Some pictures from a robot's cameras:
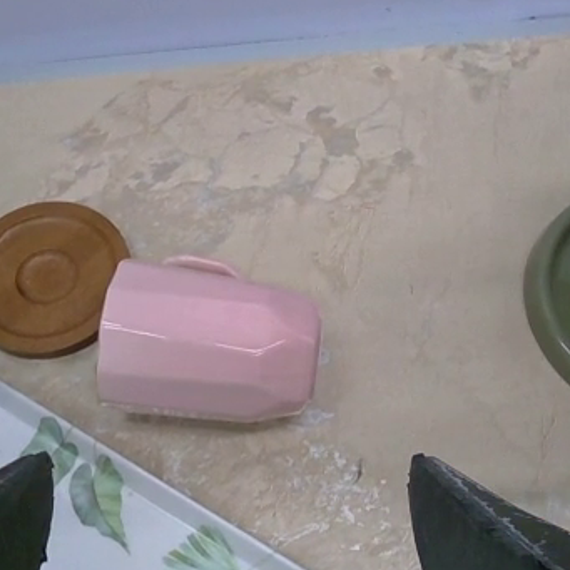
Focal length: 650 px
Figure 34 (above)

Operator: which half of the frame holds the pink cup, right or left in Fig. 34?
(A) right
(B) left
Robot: B
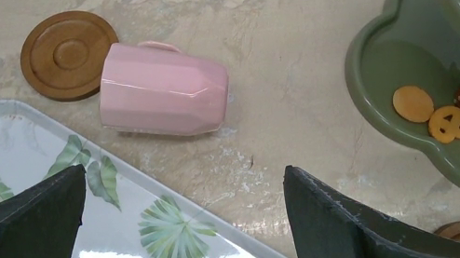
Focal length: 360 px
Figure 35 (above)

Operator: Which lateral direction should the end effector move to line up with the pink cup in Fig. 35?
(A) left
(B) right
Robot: A
